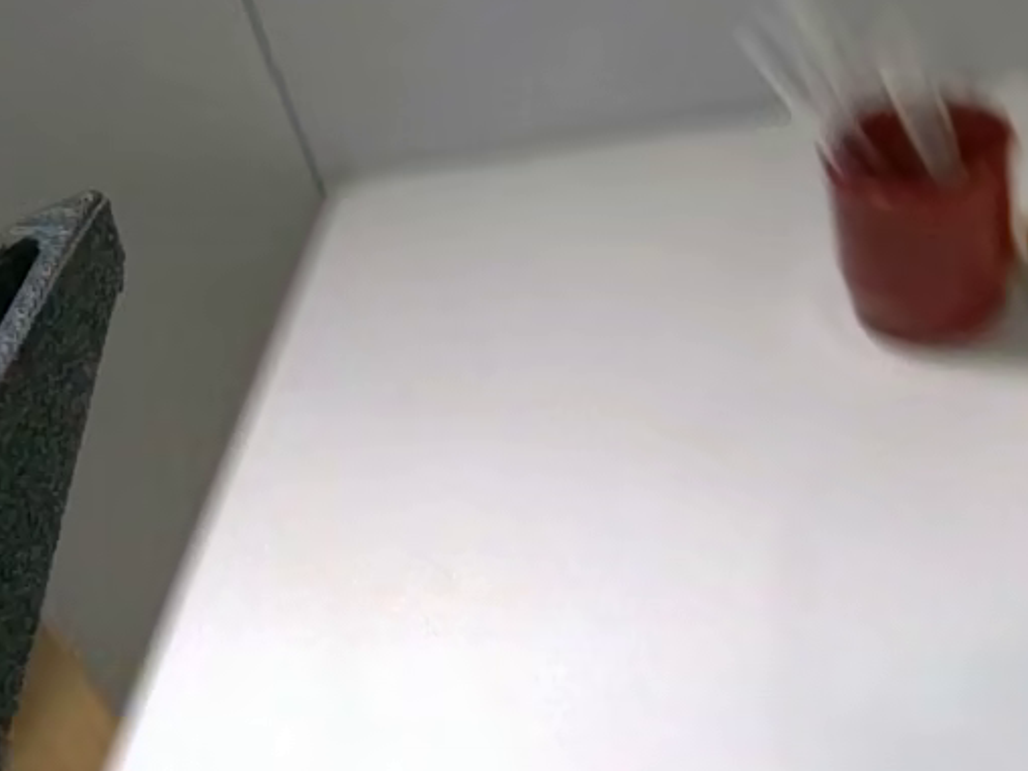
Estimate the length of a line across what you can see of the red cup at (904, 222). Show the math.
Actual size ≈ 7.3 cm
Edges: (834, 225), (1010, 219)
Size in the image = √((1010 − 834)² + (225 − 219)²) = 176 px
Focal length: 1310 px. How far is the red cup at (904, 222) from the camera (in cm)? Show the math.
Distance from the camera = focal length × actual size / size in the image = 1310 × 7.3 / 176 = 54.3 cm
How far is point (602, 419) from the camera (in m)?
0.598
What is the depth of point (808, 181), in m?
0.703
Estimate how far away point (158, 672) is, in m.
0.549
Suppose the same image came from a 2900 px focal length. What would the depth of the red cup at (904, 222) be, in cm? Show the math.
Distance from the camera = focal length × actual size / size in the image = 2900 × 7.3 / 176 = 120.3 cm
